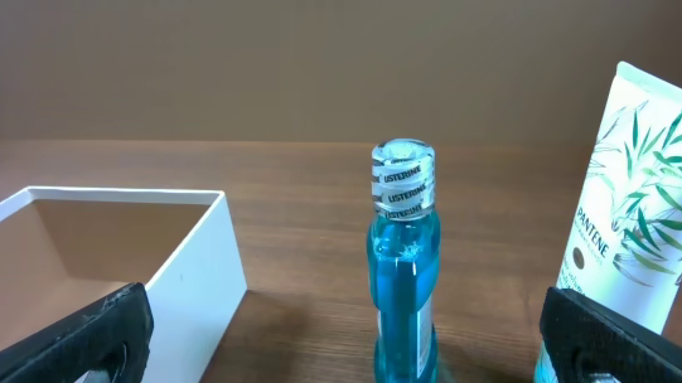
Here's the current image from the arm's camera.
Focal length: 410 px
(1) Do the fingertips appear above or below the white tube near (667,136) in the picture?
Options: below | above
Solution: below
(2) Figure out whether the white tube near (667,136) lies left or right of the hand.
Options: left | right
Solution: right
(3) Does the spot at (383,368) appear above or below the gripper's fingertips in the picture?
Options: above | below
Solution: below
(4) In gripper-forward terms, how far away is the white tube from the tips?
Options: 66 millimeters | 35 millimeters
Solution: 66 millimeters
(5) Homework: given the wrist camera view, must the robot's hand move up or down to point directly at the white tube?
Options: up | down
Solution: up
